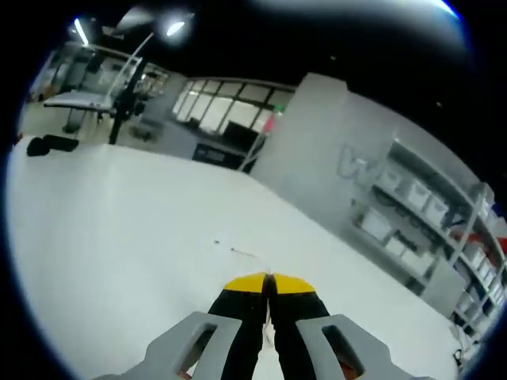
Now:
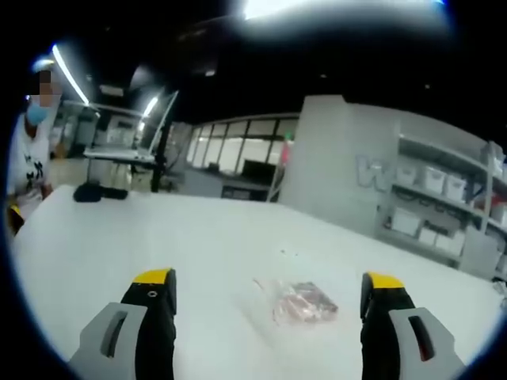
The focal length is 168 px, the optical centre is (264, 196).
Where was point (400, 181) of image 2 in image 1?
[382, 184]
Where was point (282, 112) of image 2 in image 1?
[280, 82]
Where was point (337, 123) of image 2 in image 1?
[333, 107]
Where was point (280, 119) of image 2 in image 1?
[275, 89]
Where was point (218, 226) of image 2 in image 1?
[155, 194]
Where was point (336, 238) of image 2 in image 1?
[296, 230]
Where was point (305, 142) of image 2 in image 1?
[294, 118]
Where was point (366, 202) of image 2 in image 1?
[342, 193]
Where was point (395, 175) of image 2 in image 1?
[379, 176]
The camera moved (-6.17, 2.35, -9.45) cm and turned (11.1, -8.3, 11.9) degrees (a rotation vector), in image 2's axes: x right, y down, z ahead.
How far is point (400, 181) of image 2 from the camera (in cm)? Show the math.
In image 1: (382, 184)
Lens distortion: too large to triangulate
Depth ≈ 179.1 cm
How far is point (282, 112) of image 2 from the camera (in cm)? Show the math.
In image 1: (280, 82)
Lens distortion: too large to triangulate
Depth ≈ 346.5 cm
